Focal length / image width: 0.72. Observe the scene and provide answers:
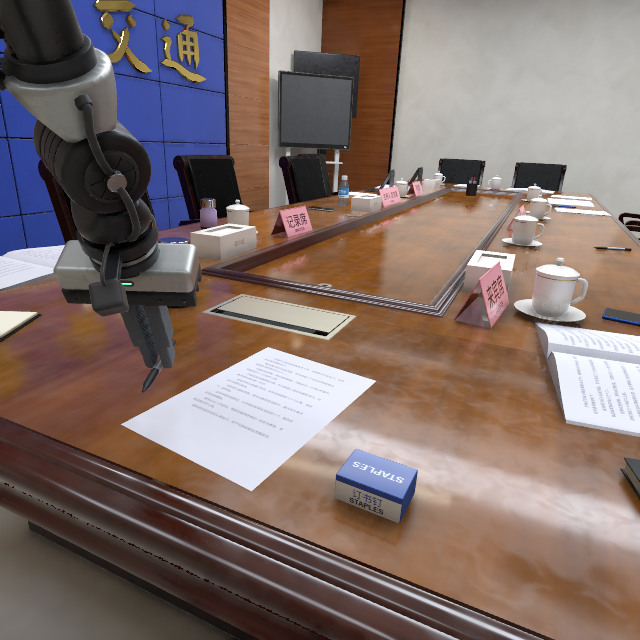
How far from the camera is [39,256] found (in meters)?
1.294

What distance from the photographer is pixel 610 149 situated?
5105mm

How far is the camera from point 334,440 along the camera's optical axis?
574 mm

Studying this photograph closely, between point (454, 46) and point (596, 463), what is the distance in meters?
6.024

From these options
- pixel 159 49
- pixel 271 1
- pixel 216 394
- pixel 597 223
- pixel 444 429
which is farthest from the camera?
pixel 271 1

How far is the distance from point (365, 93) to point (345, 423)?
20.201 ft

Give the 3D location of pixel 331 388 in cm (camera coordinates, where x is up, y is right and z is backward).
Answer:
(-10.1, 1.7, -69.5)

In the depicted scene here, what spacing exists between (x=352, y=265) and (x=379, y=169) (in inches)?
199.18

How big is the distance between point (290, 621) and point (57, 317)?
751mm

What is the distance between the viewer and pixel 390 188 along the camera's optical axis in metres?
2.930

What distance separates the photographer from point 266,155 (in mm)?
5047

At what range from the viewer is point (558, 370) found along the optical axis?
72.4 cm

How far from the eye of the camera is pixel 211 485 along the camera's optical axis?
0.491 metres

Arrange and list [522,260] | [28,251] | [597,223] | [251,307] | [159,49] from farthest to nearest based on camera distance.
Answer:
[159,49] → [597,223] → [522,260] → [28,251] → [251,307]

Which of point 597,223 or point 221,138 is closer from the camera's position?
point 597,223

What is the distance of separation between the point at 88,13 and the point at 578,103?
4.788 meters

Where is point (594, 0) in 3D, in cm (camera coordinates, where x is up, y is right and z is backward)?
(324.9, 279.2, -478.5)

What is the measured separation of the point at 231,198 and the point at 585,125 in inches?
164.93

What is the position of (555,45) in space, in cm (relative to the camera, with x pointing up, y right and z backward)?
(293.5, 251.8, -503.1)

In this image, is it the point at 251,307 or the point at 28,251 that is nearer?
the point at 251,307

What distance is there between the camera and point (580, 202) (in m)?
3.402

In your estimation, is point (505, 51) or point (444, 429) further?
point (505, 51)

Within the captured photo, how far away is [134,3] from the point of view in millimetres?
3206
